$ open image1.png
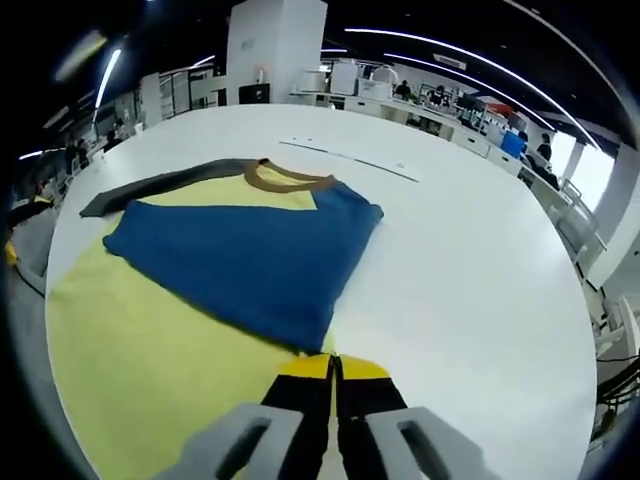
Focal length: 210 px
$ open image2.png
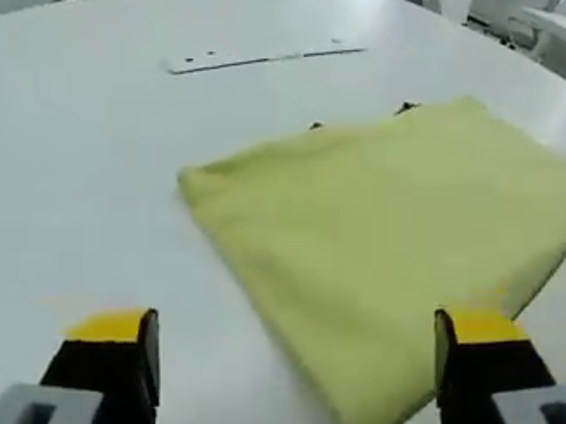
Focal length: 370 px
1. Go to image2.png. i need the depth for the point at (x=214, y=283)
Maybe 20.1 centimeters.
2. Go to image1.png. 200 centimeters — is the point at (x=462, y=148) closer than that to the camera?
Yes
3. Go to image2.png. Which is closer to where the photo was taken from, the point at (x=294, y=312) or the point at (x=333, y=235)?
Going with the point at (x=294, y=312).
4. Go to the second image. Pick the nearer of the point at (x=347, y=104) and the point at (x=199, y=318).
The nearer one is the point at (x=199, y=318).
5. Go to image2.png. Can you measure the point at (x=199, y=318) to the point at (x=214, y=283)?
Roughly 2.4 centimeters.
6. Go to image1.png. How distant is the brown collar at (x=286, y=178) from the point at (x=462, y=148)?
They're about 77.5 centimeters apart.
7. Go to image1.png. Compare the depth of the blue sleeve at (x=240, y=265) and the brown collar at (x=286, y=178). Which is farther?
The farther one is the brown collar.
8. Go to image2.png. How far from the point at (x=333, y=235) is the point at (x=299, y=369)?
About 9.1 centimeters apart.
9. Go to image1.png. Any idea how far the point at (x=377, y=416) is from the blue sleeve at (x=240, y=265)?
Looks like 14.2 centimeters.
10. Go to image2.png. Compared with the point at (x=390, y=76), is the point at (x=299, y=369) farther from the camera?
No
